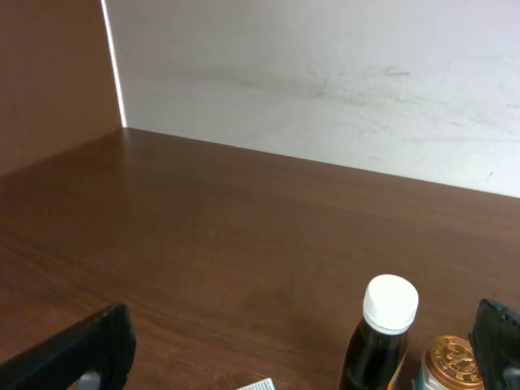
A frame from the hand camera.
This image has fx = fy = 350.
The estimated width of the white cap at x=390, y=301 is 1.2 in.
